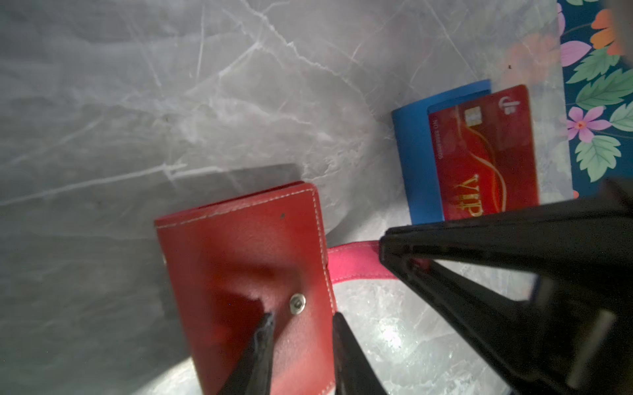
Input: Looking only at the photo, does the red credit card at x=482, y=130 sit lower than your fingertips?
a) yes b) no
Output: b) no
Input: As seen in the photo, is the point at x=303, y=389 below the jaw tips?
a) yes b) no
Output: a) yes
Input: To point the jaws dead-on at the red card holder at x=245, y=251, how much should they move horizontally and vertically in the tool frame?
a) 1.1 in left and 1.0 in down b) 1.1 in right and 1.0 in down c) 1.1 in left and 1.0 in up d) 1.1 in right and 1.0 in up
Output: c) 1.1 in left and 1.0 in up
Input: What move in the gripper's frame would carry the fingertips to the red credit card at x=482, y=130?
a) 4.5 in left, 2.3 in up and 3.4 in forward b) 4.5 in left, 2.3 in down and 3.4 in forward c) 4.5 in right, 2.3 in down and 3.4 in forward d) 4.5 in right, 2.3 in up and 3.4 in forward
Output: d) 4.5 in right, 2.3 in up and 3.4 in forward
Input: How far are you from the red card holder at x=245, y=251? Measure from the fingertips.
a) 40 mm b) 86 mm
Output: a) 40 mm
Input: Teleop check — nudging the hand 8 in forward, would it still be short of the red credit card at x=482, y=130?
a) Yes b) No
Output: b) No
